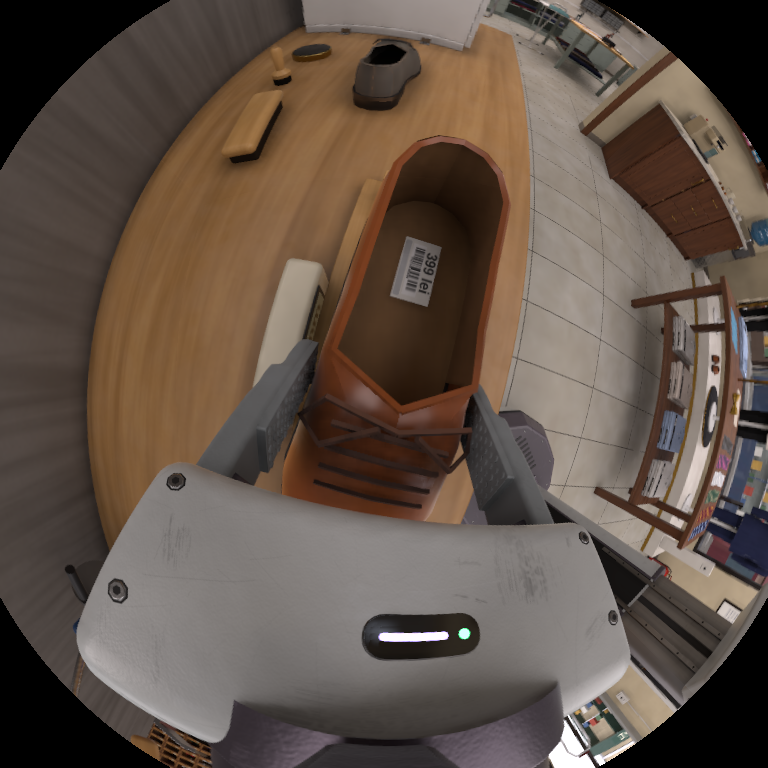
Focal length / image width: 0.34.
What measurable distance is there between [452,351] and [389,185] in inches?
3.86

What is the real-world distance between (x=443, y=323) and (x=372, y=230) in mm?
74

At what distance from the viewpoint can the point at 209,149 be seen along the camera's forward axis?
23.0 cm

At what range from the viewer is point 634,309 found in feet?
3.931

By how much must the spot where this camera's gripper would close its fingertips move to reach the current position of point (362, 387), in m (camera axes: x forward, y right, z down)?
(-0.055, -0.011, 0.007)

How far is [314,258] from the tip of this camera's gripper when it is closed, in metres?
0.194

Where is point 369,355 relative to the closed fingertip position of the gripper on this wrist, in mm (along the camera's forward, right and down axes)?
(6, -11, -11)

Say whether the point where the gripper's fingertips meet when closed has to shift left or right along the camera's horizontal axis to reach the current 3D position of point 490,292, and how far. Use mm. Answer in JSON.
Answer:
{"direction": "right", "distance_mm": 41}

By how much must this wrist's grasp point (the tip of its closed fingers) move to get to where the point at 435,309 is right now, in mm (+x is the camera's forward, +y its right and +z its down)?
(1, 27, -38)

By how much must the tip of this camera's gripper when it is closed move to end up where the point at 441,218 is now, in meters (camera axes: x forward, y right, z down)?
(-0.004, 0.033, -0.099)

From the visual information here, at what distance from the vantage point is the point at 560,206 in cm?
110.3

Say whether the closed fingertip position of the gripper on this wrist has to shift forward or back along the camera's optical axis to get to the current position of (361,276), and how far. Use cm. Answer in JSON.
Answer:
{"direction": "back", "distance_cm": 5.1}

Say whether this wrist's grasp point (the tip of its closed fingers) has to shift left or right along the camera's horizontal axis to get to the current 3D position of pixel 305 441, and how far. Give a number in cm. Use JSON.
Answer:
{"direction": "left", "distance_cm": 3.6}

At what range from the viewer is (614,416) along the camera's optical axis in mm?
1223

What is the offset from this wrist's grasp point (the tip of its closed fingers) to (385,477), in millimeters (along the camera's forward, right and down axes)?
(-46, -2, 42)

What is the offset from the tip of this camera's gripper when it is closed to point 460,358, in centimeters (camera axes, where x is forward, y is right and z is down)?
(-1.1, 3.7, -0.8)

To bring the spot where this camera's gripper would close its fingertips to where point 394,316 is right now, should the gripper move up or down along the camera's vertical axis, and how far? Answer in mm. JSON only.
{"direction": "up", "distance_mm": 33}

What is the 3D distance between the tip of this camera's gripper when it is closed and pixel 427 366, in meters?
0.025

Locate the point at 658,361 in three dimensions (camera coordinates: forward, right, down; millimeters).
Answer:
(1255, 2132, -175)

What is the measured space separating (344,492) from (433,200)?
171 mm
